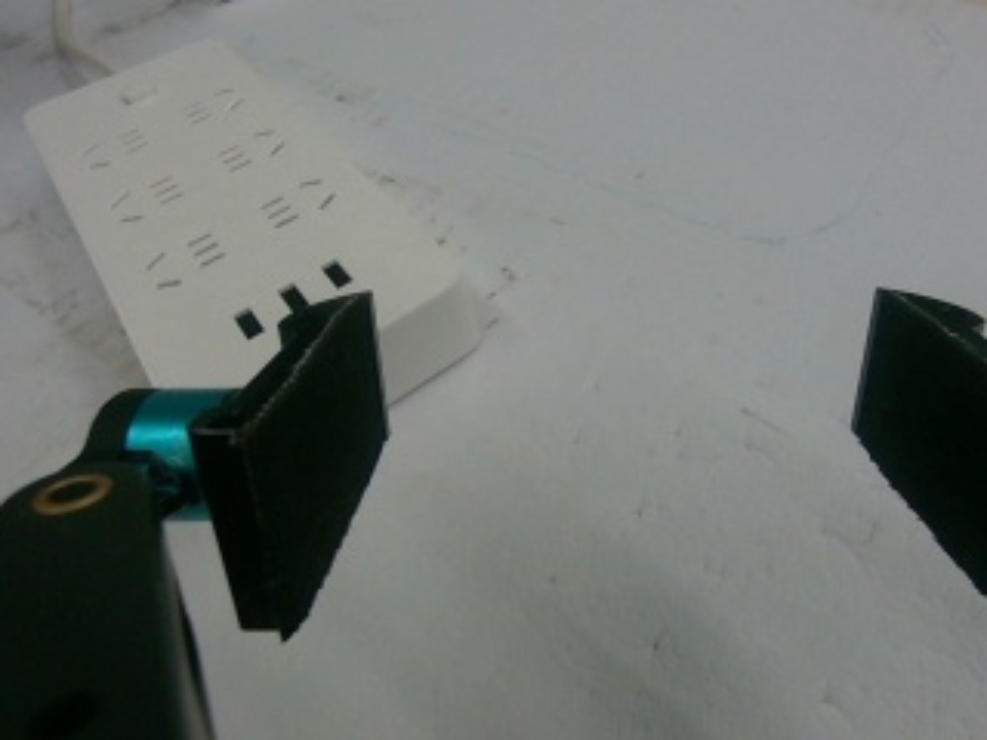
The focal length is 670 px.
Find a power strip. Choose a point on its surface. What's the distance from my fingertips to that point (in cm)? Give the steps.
Where the fingertips would meet: at (619, 408), depth ≈ 11.2 cm
Power strip: at (239, 226), depth ≈ 21.4 cm
Ahead = object depth − fingertip depth = 21.4 − 11.2 = 10.2 cm
Right of the fingertips ≈ -11.4 cm
Down from the fingertips ≈ -5.2 cm
Total distance = √(ahead² + right² + down²) = √(10.2² + (-11.4)² + (-5.2)²) = 16.2 cm
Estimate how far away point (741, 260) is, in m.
0.224
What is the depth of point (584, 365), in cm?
20.3
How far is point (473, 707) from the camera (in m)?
0.148
